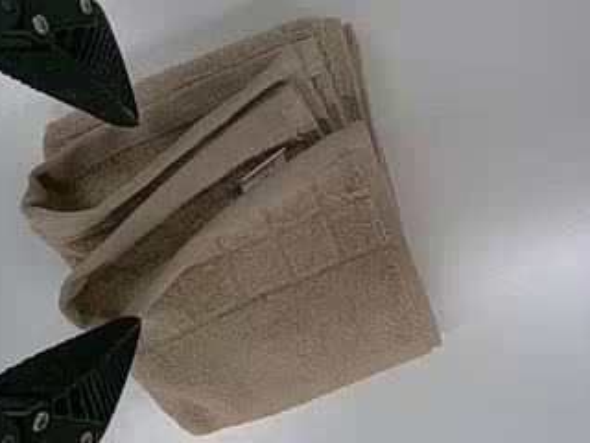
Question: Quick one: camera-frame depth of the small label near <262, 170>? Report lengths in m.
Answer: About 0.219 m.

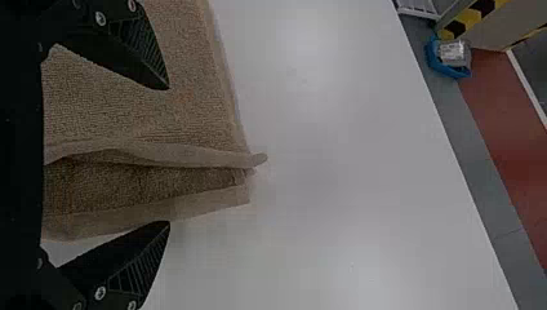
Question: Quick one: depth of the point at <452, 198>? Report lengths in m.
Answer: About 0.320 m.

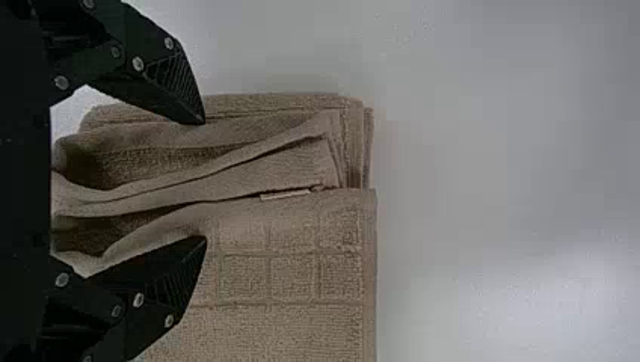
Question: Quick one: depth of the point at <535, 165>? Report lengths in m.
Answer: About 0.252 m.

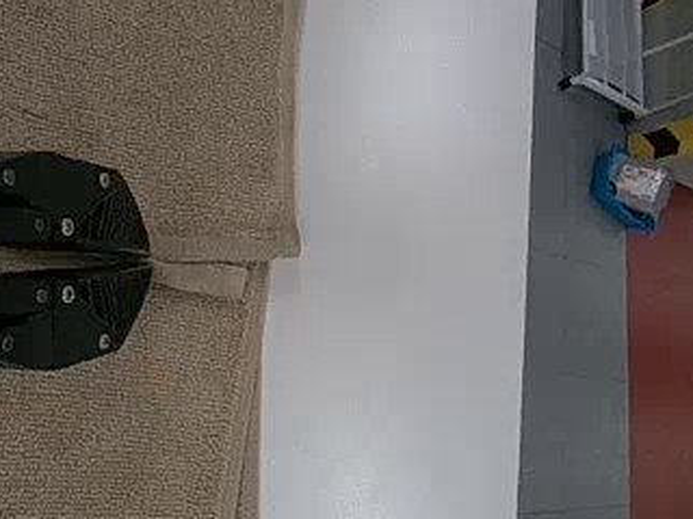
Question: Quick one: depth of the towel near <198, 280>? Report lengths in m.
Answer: About 0.214 m.

